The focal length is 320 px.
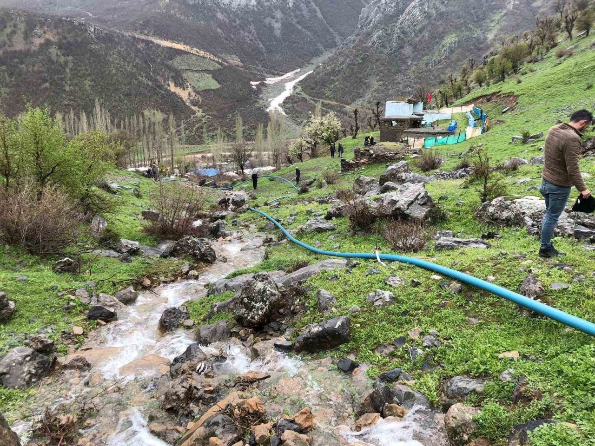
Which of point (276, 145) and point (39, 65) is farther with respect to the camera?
point (39, 65)

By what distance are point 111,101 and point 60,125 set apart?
80.0 m

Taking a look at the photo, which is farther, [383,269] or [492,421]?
[383,269]

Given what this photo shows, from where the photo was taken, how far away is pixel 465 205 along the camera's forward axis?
9.22 m

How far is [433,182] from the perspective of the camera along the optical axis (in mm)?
12531

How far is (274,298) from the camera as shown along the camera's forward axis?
18.6 feet

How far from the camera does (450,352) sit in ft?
11.7

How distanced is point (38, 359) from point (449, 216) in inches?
374

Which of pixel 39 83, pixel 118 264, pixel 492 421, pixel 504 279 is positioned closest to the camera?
pixel 492 421

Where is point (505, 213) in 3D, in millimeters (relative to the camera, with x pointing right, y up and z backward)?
(5039, 242, -7688)

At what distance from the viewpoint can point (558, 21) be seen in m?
49.3

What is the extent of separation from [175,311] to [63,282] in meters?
2.88

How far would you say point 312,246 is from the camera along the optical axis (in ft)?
31.4

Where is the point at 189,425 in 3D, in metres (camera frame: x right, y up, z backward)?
(-1.25, -2.35, -3.68)

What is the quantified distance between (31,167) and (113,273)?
518 centimetres

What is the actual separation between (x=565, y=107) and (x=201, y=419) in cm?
2499

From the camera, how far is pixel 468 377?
3.20 meters

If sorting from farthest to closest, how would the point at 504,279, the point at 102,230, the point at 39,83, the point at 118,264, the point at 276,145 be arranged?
the point at 39,83, the point at 276,145, the point at 102,230, the point at 118,264, the point at 504,279

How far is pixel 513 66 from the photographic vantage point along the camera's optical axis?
40688mm

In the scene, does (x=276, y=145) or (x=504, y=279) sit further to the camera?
(x=276, y=145)

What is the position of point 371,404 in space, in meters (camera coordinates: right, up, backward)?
(0.78, -1.92, -3.35)

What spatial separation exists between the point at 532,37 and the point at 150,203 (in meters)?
63.4

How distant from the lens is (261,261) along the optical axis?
9.98m
